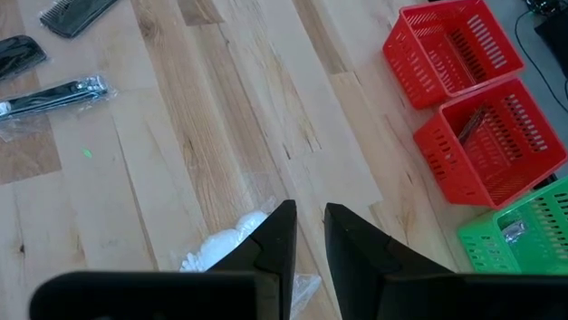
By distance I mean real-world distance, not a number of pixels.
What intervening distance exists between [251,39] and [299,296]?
0.26m

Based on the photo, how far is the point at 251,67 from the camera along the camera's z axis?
0.31m

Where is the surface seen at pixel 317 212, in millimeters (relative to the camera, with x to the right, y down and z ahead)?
(32, 50, 280)

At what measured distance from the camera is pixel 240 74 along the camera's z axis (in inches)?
11.79

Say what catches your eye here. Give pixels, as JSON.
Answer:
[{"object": "white crinkly packet", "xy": [230, 244]}]

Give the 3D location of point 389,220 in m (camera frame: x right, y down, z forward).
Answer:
(0.109, 0.062, 0.302)

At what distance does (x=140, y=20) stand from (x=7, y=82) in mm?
120

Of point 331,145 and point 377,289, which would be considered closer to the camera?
point 377,289

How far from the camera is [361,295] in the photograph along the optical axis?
7.0 cm

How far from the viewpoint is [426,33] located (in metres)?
0.40

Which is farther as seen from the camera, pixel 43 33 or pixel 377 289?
pixel 43 33

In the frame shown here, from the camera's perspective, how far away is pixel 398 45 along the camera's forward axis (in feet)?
1.13

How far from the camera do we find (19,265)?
0.20 m

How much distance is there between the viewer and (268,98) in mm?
301

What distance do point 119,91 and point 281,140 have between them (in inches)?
5.95

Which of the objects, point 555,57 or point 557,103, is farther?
point 555,57

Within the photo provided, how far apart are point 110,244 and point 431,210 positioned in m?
0.31

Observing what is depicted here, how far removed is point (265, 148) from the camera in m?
0.28
